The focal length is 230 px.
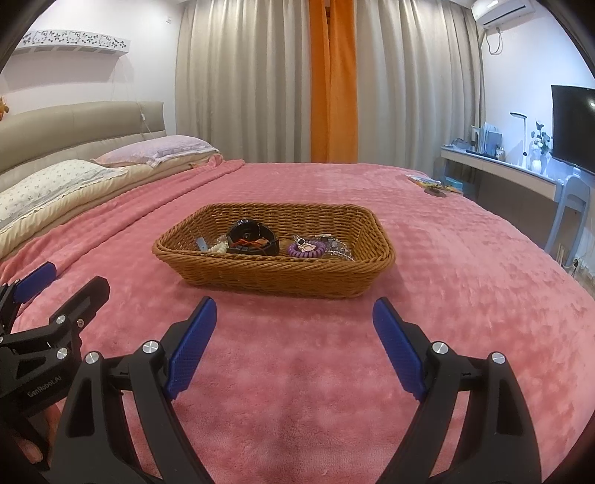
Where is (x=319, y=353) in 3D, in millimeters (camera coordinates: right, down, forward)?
(20, 99, 186)

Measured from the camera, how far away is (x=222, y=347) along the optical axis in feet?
0.624

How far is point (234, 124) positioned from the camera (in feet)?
6.239

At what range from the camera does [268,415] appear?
131mm

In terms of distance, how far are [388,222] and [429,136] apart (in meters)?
1.871

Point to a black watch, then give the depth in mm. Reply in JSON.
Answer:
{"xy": [247, 235], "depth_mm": 318}

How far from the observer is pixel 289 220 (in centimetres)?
38.2

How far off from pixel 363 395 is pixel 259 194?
63.4 centimetres

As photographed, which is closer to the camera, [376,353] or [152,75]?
[376,353]

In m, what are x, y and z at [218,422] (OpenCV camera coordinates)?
(-0.057, 0.131, 0.121)

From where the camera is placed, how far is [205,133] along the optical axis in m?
1.981

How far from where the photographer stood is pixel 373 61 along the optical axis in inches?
59.21

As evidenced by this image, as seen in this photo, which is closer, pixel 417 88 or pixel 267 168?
pixel 267 168

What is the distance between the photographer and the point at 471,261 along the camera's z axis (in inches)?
12.13

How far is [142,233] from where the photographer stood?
1.431 ft

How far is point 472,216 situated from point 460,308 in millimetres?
461

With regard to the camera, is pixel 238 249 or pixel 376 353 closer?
pixel 376 353

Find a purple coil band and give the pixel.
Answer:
[309, 248]

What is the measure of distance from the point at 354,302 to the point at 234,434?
7.27 inches

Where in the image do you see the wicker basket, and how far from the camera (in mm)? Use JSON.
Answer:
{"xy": [275, 276], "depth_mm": 235}
